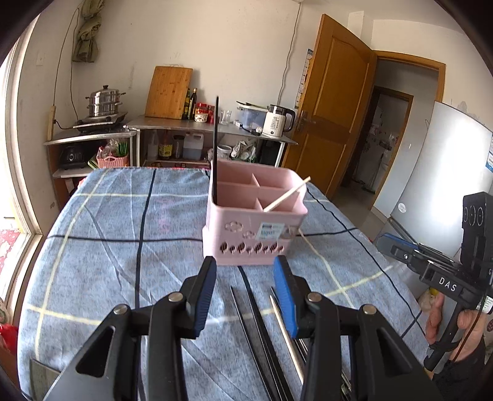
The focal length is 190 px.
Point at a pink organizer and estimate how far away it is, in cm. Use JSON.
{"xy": [238, 234], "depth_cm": 27.0}
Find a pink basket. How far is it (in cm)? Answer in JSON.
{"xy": [110, 162], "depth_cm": 94.2}
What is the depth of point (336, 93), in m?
1.229
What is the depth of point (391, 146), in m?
2.854
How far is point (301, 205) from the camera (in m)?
0.294
